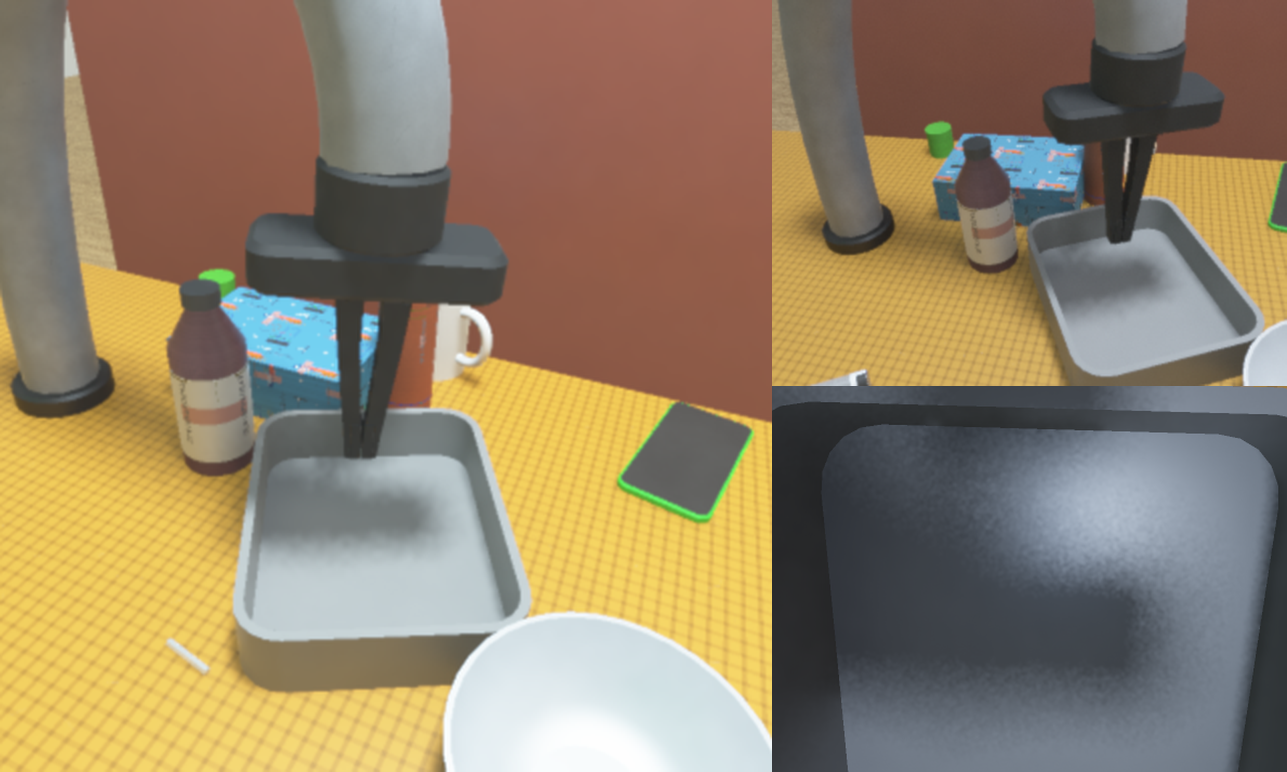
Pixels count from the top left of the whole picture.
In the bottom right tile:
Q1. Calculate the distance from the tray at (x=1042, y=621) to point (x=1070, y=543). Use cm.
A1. Measured in 3D, the distance from the tray at (x=1042, y=621) to point (x=1070, y=543) is 3.2 centimeters.

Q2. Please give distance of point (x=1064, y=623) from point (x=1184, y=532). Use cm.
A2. Going straight from point (x=1064, y=623) to point (x=1184, y=532) covers 5.6 centimeters.

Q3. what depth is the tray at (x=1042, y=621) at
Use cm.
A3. Measured from the camera, the tray at (x=1042, y=621) is 17.4 centimeters away.

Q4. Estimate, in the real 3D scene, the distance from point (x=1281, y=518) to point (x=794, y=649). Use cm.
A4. distance from point (x=1281, y=518) to point (x=794, y=649) is roughly 17.4 centimeters

